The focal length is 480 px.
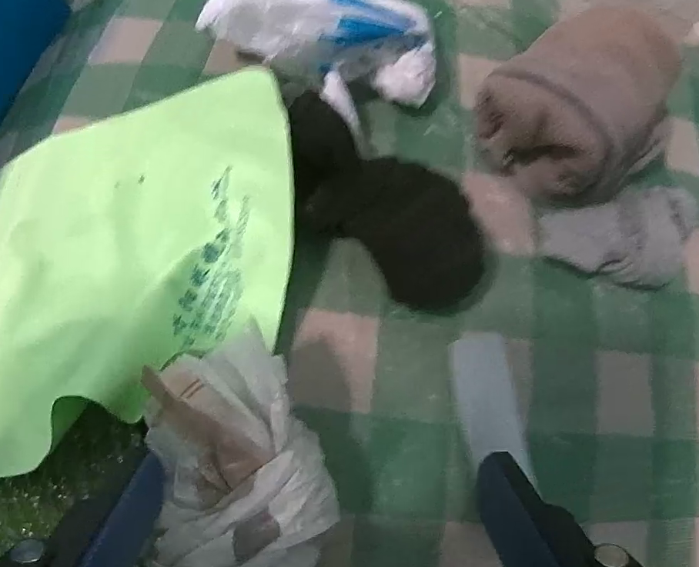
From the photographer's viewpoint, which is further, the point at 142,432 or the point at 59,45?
the point at 59,45

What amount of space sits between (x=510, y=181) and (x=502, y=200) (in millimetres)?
11

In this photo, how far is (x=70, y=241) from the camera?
160 millimetres

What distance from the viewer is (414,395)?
0.163 metres

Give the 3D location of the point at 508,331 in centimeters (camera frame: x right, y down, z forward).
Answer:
(6.1, 1.7, 17.4)

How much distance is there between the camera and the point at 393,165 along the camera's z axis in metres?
0.161

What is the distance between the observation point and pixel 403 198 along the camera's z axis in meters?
0.155

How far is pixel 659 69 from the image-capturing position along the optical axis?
0.149 metres

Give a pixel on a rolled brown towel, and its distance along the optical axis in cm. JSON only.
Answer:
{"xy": [583, 98], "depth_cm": 14.3}

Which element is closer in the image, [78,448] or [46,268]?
[78,448]

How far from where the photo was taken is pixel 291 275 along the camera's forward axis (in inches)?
6.87

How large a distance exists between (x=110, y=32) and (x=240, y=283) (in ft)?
0.526

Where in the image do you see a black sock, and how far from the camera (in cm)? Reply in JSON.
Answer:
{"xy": [398, 228], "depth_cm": 15.5}

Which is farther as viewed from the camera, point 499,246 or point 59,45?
point 59,45

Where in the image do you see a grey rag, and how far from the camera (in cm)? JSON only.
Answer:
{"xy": [621, 236], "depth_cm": 16.5}

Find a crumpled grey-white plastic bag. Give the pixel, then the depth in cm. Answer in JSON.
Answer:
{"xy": [244, 513], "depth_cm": 10.5}

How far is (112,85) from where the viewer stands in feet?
0.615

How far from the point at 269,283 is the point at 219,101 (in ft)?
0.233

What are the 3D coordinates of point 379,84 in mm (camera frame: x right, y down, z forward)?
(14, -85, 191)

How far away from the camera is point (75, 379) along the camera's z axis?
13.1cm

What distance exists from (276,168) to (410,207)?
0.046 m
